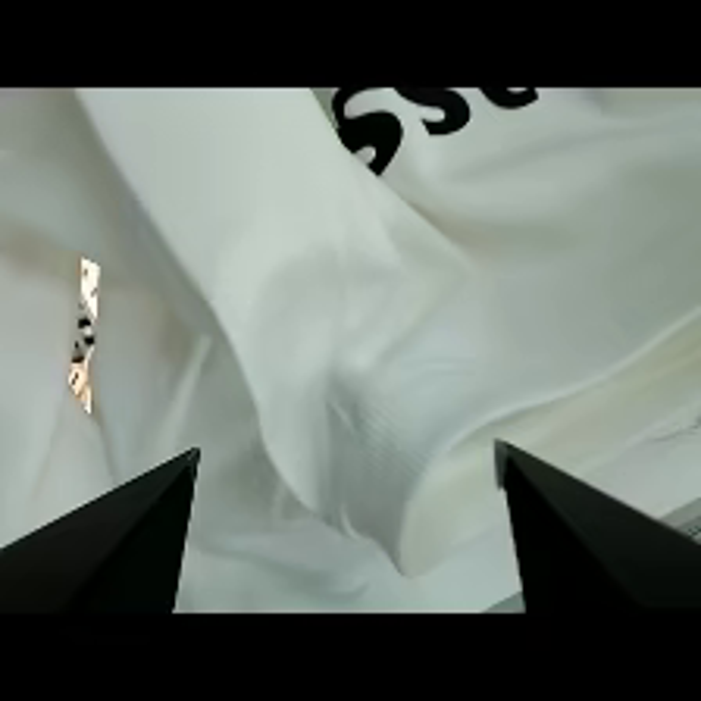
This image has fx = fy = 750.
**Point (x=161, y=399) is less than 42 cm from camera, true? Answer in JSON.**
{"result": true}

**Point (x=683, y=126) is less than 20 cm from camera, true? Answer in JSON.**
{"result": false}

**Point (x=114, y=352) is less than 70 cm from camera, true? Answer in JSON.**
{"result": true}

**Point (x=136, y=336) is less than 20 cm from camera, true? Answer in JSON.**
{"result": false}

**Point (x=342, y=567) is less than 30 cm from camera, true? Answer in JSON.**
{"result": false}

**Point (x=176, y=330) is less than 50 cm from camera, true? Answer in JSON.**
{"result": true}

